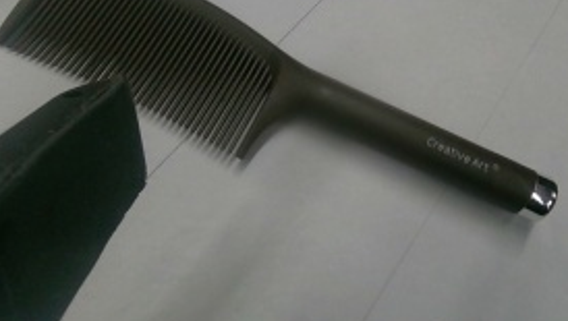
- Euclidean distance the surface at <376, 187> to the surface at <104, 65> (millimeters): 115
- the comb at <293, 90> depth estimate (millimeters): 171
- closer to camera (the surface at <376, 187> vs the surface at <65, 230>): surface at <65, 230>
- straight-line distance the surface at <546, 71> to the surface at <330, 280> (millimeters): 141
- lens-to-surface at <233, 249> distance (millimeters): 163
